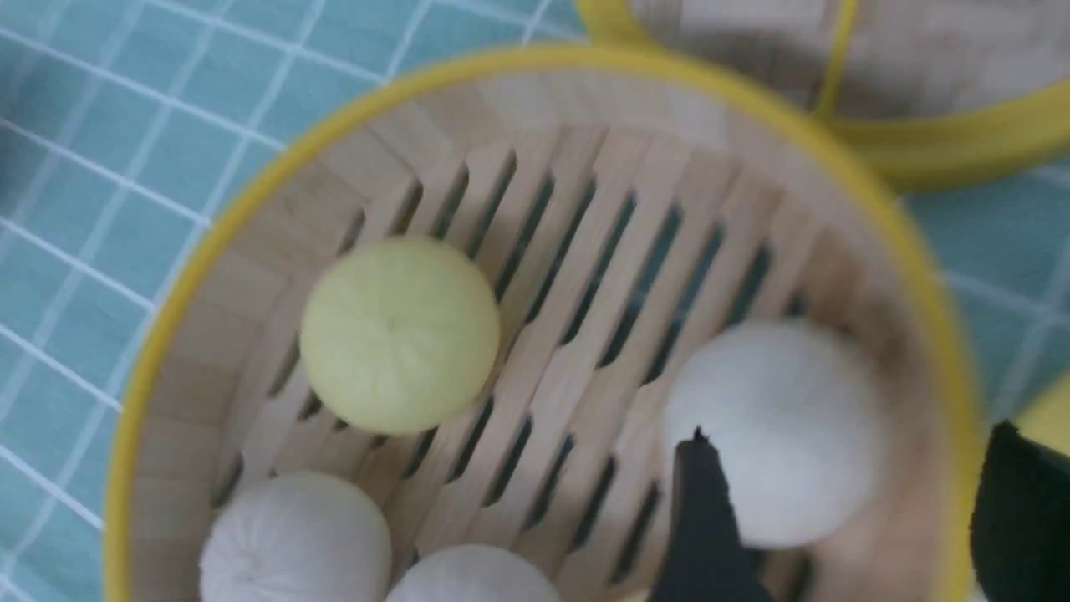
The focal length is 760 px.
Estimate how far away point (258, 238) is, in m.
0.228
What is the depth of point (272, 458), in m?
0.237
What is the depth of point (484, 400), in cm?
22.3
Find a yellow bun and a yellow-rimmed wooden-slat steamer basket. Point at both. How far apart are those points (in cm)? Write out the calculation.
Yellow bun: at (399, 324), depth: about 19.9 cm
Yellow-rimmed wooden-slat steamer basket: at (663, 214), depth: about 21.9 cm
Difference in the image plane: about 7.9 cm
Depth difference = 21.9 - 19.9 = 2.0 cm
Straight-line distance = sqrt(difference in the image plane^2 + depth difference^2) = sqrt(7.9^2 + 2.0^2) = 8.1 cm
